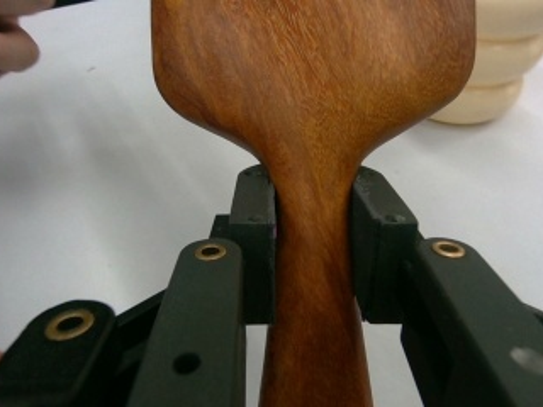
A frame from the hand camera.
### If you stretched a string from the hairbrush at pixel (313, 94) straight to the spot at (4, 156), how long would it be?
~25.5 centimetres

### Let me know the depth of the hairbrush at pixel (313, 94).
~9.2 centimetres

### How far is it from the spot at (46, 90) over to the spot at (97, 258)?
~19.0 centimetres

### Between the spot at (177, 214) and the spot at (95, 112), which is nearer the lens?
the spot at (177, 214)

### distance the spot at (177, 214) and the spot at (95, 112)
~13.1 centimetres

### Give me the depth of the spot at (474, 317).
~5.5 centimetres

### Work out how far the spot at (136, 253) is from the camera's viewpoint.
~20.3 centimetres

